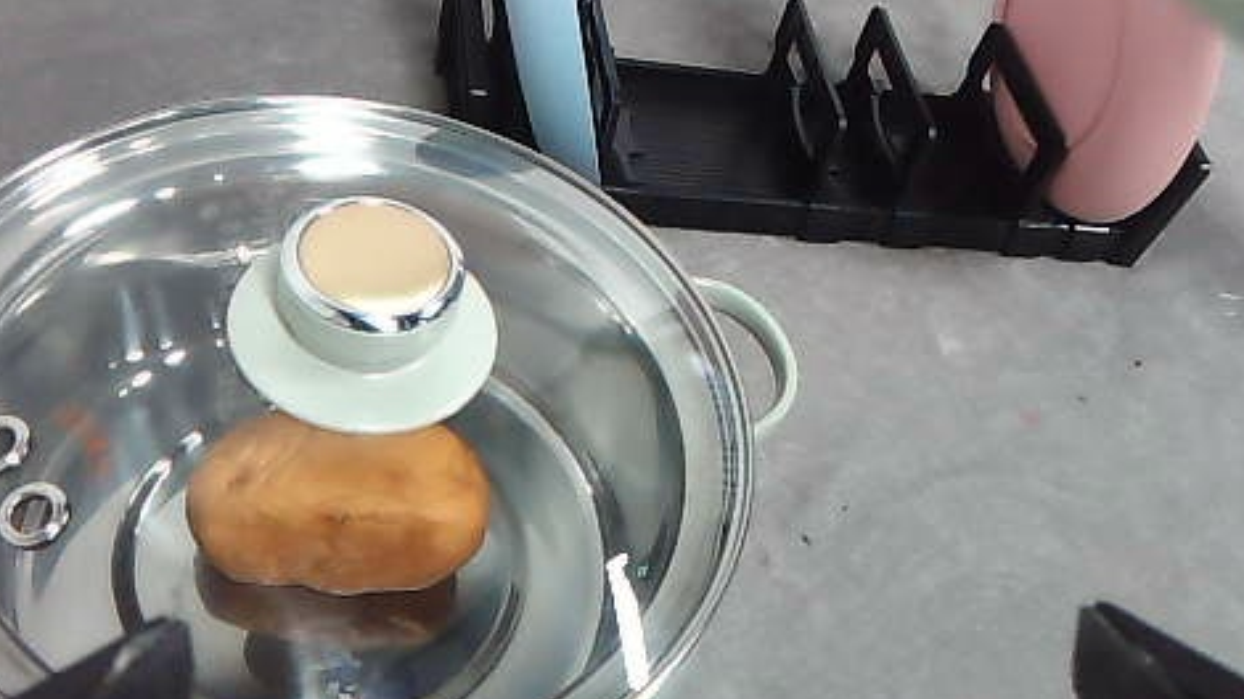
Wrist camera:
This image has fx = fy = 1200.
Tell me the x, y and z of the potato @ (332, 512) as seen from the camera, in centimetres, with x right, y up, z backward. (-9.8, -4.9, -37.0)
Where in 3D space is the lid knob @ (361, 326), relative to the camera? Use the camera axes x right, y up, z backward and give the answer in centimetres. (-7.2, 0.6, -29.8)
